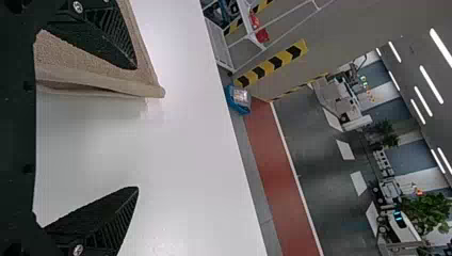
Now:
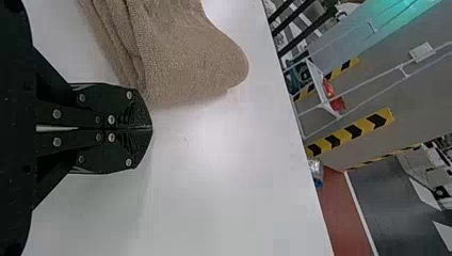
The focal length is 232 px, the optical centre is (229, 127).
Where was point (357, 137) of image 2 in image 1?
[279, 67]
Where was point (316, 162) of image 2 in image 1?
[244, 92]
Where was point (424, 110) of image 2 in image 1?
[330, 41]
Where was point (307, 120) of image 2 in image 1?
[236, 52]
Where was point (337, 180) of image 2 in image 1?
[264, 110]
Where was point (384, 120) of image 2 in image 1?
[299, 51]
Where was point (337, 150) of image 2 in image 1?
[262, 81]
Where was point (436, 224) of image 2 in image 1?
[338, 142]
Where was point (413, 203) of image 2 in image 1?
[322, 127]
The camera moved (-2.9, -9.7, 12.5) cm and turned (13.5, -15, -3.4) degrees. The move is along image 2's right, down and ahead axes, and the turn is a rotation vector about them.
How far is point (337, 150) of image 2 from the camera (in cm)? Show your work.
In image 1: (262, 81)
Lens distortion: small
Without the rotation = (262, 81) rotated by (-13.5, 15, 3.4) degrees = (328, 139)
Parallax in y = 139 − 150 = -11 px
Pixels from centre = 139 − 127 = 12 px
Depth = (focal length × move down − pixels from centre × move ahead) / parallax = (232 × (-9.7) − 12 × 12.5) / (-11) = (-2250.4 − 150) / (-11) = -2400.4 / (-11) = 218.2 cm
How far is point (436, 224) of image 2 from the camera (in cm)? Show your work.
In image 1: (338, 142)
Lens distortion: small
Without the rotation = (338, 142) rotated by (-13.5, 15, 3.4) degrees = (431, 218)
Parallax in y = 218 − 224 = -6 px, too small to triangulate
Depth ≈ 485.9 cm
